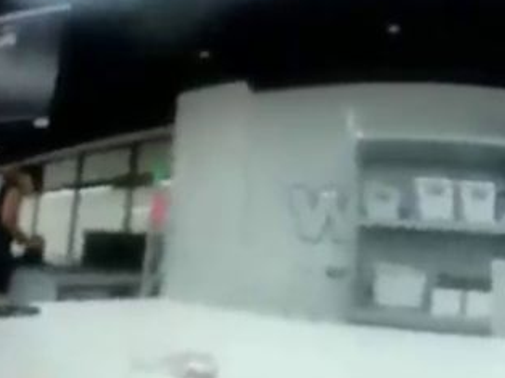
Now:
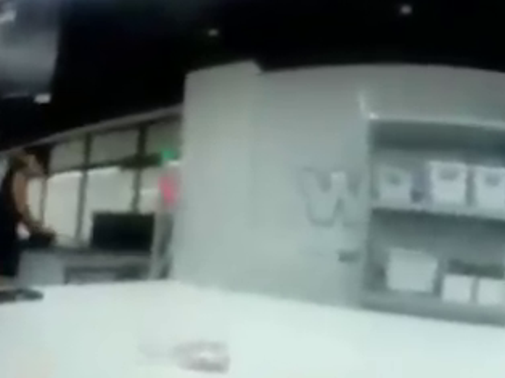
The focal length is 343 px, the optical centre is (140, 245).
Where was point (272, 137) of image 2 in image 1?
[262, 157]
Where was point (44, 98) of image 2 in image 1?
[42, 123]
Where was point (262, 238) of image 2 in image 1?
[252, 257]
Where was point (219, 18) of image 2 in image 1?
[211, 40]
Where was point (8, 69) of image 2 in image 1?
[8, 90]
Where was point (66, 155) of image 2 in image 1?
[59, 173]
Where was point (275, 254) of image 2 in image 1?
[265, 273]
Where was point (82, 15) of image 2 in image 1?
[81, 38]
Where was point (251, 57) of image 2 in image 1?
[243, 77]
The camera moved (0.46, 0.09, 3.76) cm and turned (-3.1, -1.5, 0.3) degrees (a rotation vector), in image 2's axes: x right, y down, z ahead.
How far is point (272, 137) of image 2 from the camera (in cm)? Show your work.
Match in image 1: (262, 157)
Lens distortion: too large to triangulate
Depth by eye ~ 272.8 cm
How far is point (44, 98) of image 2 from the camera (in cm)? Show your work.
Match in image 1: (42, 123)
Lens distortion: too large to triangulate
Depth by eye ~ 65.6 cm
